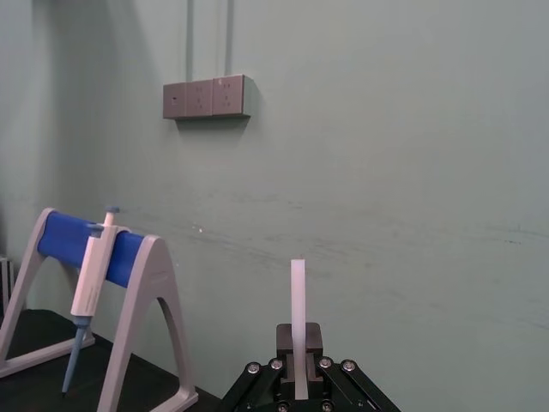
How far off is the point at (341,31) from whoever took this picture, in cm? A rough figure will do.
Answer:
roughly 66 centimeters
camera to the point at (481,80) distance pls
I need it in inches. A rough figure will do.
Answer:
roughly 22 inches
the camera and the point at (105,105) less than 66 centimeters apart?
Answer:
nope
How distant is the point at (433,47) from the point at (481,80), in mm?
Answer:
roughly 99 millimeters
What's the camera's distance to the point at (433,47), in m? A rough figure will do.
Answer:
roughly 0.58 meters
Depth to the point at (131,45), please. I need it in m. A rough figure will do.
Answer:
roughly 0.98 meters
